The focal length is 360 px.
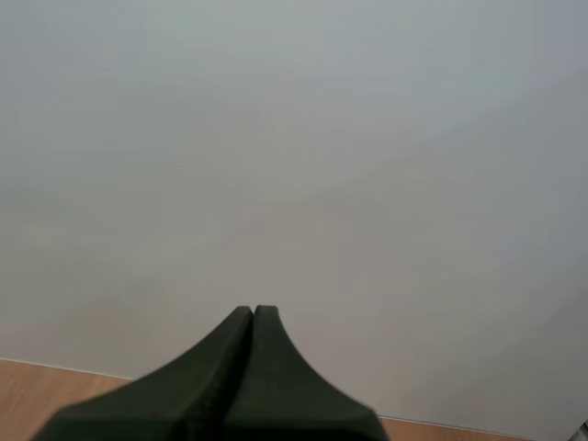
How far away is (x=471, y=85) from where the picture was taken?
274mm

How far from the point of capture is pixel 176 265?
15.02 inches

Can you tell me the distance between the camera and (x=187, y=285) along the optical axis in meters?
0.40

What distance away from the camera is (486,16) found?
0.824 ft

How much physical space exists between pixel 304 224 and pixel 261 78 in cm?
13.8

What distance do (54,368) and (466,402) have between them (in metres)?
0.57

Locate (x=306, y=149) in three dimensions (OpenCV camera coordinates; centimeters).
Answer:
(0.9, -6.5, 30.7)

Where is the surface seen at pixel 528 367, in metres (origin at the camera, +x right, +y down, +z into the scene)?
(0.285, 0.177, 0.432)

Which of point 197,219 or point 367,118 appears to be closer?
point 367,118

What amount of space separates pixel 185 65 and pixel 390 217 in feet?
0.72

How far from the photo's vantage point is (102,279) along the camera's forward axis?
0.40 meters

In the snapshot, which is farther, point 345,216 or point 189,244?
point 189,244

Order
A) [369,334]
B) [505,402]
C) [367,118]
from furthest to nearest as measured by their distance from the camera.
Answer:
[505,402] → [369,334] → [367,118]

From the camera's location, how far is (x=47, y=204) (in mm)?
350

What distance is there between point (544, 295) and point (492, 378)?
0.465 feet

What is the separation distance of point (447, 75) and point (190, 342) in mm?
401

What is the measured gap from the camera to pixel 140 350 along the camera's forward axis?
1.506 feet

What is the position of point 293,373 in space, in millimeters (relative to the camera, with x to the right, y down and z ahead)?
(-1, 30, 71)

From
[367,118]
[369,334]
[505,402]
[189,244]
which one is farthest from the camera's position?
[505,402]

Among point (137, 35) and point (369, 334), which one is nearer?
point (137, 35)

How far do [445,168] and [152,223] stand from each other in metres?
0.28

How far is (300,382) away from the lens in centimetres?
6.6

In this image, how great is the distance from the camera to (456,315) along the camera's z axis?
15.55 inches
